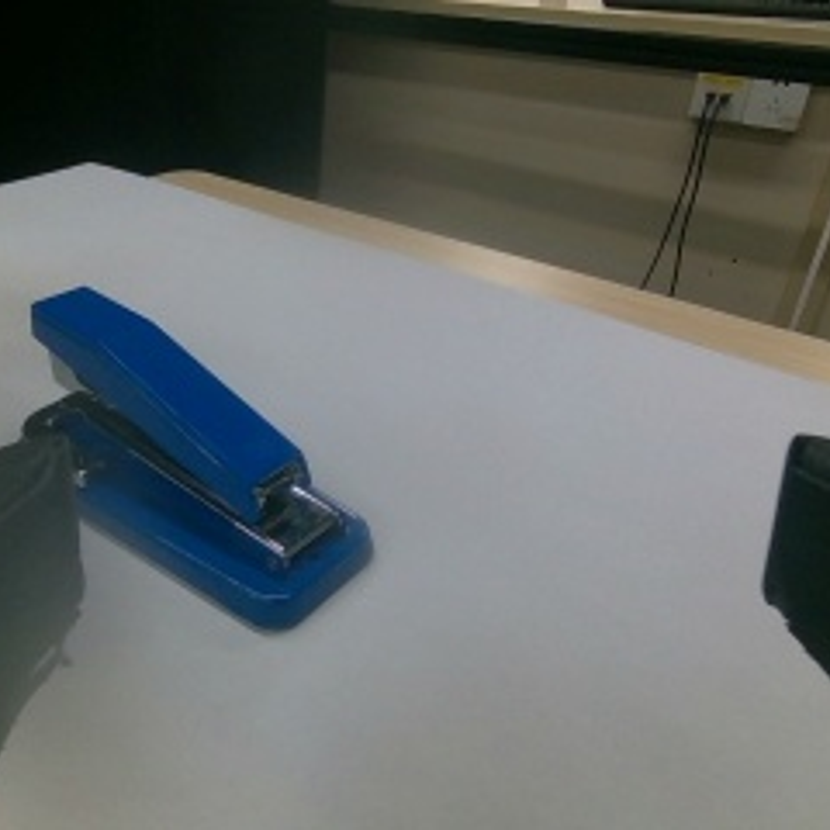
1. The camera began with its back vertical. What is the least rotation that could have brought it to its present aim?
32 deg
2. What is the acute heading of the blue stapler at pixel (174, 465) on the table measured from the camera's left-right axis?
29 deg
